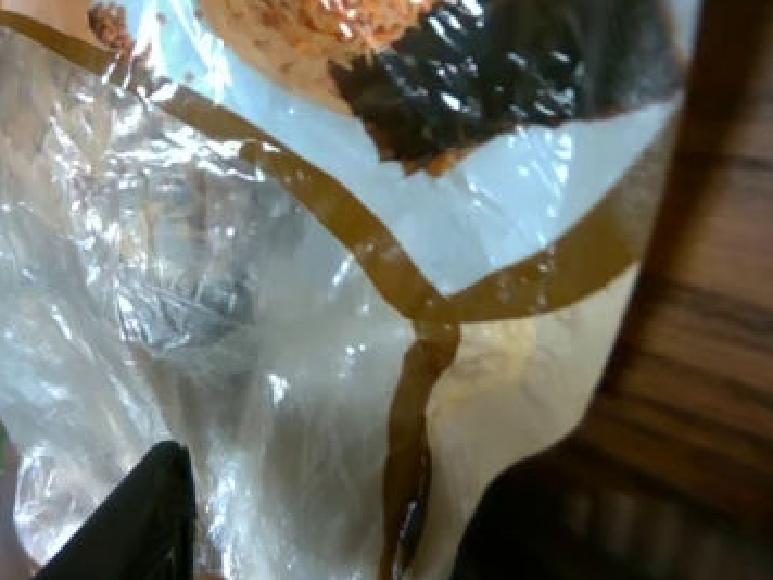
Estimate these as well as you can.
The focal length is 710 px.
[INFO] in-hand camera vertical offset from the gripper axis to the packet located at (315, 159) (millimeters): 45 up
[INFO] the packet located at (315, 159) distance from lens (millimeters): 77
